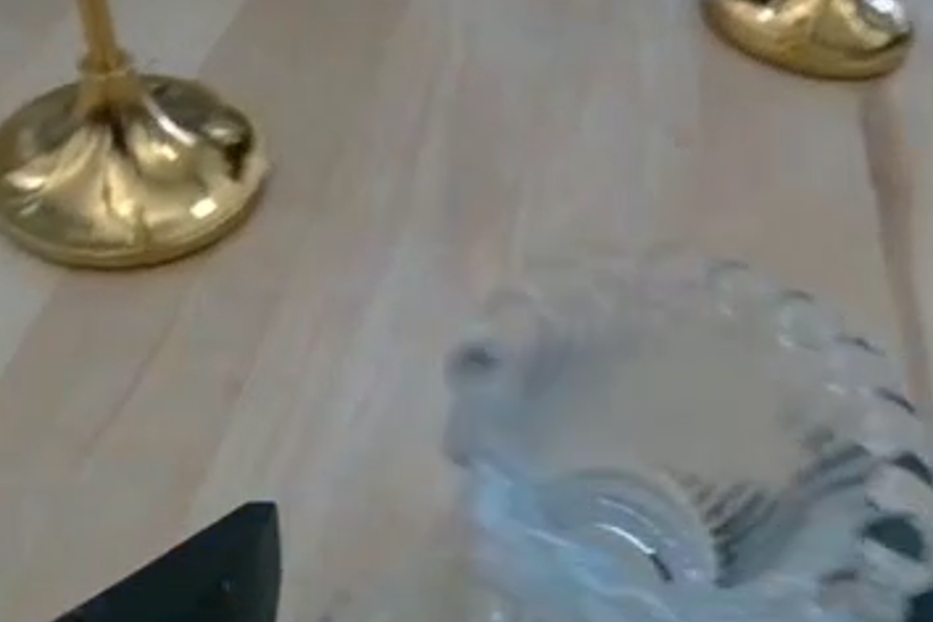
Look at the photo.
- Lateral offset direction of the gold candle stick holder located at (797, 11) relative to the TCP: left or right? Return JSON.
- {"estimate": "right"}
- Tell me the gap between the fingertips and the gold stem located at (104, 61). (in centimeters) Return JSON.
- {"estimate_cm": 14.1}
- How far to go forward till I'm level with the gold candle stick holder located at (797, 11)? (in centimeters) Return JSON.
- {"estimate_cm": 18.3}
